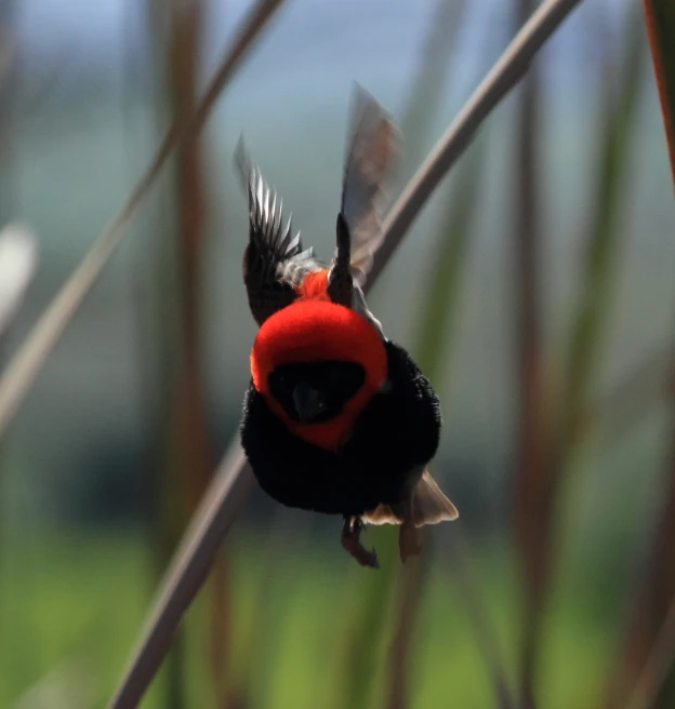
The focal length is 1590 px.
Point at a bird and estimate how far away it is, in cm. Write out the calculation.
Location: (335, 360)
Edge pixels: (358, 84), (361, 564)
Size in pixels = √((361 − 358)² + (564 − 84)²) = 480 px
Real size ≈ 11.3 cm
Distance from the camera = focal length × real size / size in pixels = 1590 × 11.3 / 480 = 37.4 cm
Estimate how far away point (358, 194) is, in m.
0.353
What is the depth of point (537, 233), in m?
0.446
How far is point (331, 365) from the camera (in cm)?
35.7
